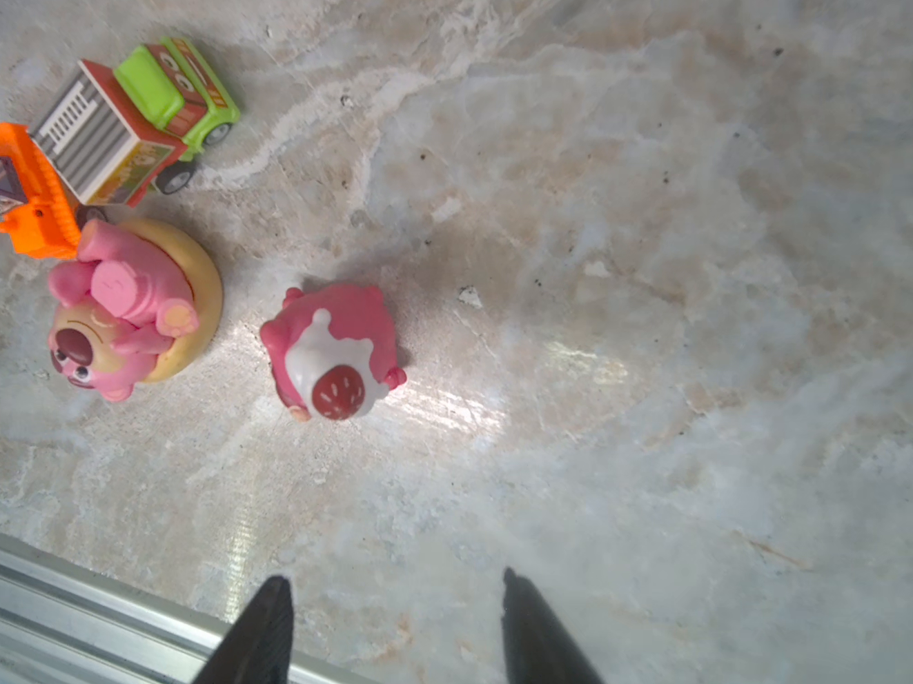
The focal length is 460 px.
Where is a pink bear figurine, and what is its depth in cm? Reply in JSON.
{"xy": [125, 310], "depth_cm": 15.5}
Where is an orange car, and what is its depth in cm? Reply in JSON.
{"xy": [5, 175], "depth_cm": 15.5}
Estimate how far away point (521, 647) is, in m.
0.079
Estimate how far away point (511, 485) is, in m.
0.183
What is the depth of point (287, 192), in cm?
16.8
